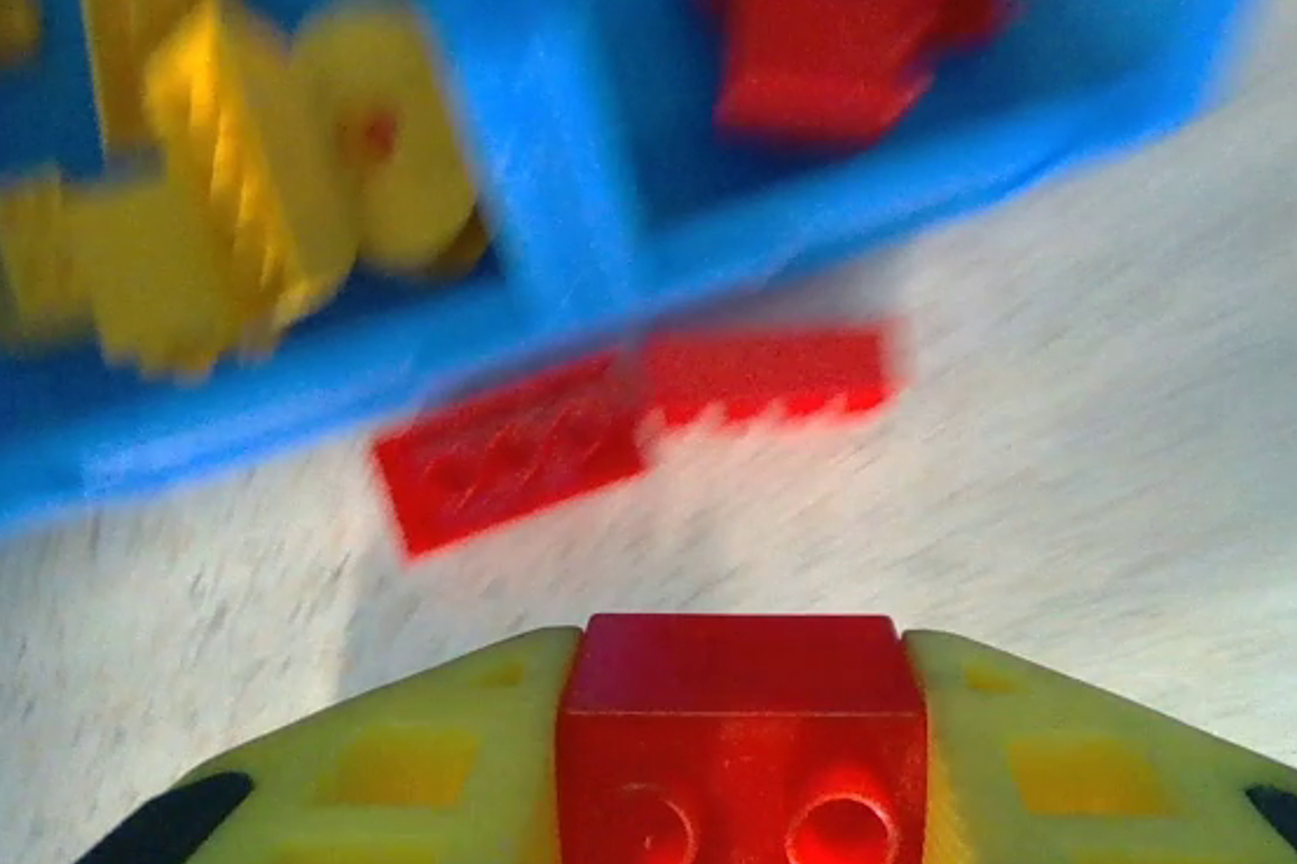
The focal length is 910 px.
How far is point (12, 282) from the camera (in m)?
0.210
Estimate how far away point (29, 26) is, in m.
0.234
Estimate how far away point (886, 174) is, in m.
0.203
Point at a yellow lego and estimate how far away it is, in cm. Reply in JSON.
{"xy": [228, 106], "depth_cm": 19.6}
